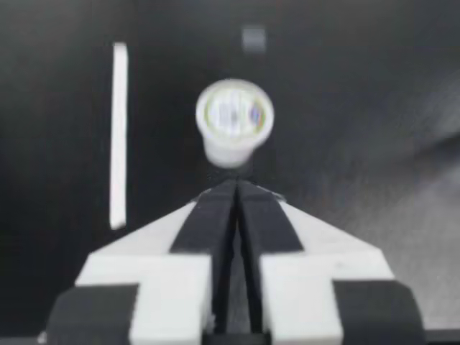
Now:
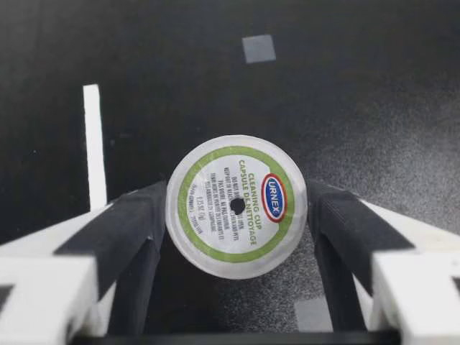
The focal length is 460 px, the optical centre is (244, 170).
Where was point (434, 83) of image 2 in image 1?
[384, 76]
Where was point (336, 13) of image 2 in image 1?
[315, 18]
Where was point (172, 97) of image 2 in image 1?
[186, 61]
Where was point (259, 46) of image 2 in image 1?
[256, 34]
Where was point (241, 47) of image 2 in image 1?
[242, 33]
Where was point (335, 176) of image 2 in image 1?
[304, 131]
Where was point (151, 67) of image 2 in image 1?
[171, 39]
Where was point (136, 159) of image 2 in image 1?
[154, 102]
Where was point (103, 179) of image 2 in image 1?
[127, 113]
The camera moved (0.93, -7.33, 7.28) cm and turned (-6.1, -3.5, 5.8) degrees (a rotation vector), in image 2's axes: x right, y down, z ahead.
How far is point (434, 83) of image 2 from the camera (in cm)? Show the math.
In image 1: (384, 76)
Lens distortion: small
Corrected for the turn = (384, 76) rotated by (6.1, 3.5, -5.8) degrees = (407, 5)
Disparity in y = 5 - 83 = -78 px
Pixels from centre = 5 - 170 = -165 px
Depth = (focal length × move down - pixels from centre × move ahead) / disparity = (460 × (-7.33) - (-165) × 7.28) / (-78) = (-3371.8 - (-1201.2)) / (-78) = -2170.6 / (-78) = 27.8 cm
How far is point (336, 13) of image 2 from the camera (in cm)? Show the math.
In image 1: (315, 18)
Lens distortion: small
Corrected for the turn = (315, 18) rotated by (6.1, 3.5, -5.8) degrees = (329, -49)
Disparity in y = -49 - 13 = -62 px
Pixels from centre = -49 - 170 = -219 px
Depth = (focal length × move down - pixels from centre × move ahead) / disparity = (460 × (-7.33) - (-219) × 7.28) / (-62) = (-3371.8 - (-1594.32)) / (-62) = -1777.48 / (-62) = 28.7 cm
